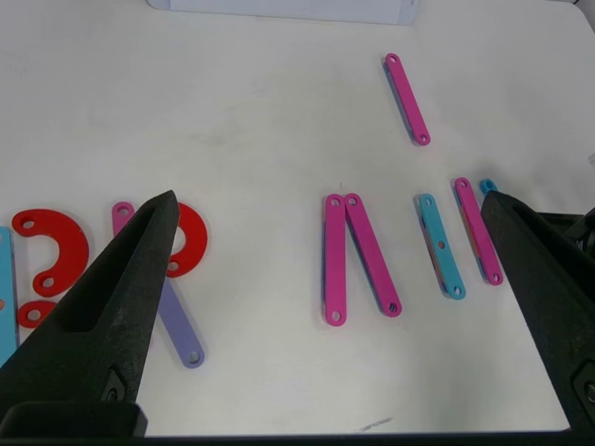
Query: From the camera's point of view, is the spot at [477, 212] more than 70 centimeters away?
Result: no
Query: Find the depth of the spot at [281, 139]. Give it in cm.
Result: Roughly 42.0 centimeters.
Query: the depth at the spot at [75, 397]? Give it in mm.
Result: I'd say 64 millimeters.
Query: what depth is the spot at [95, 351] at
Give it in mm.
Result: 71 millimeters or so.
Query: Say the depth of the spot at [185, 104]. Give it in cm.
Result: Looks like 39.9 centimeters.
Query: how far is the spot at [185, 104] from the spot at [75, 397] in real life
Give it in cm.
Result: ~37.4 centimeters
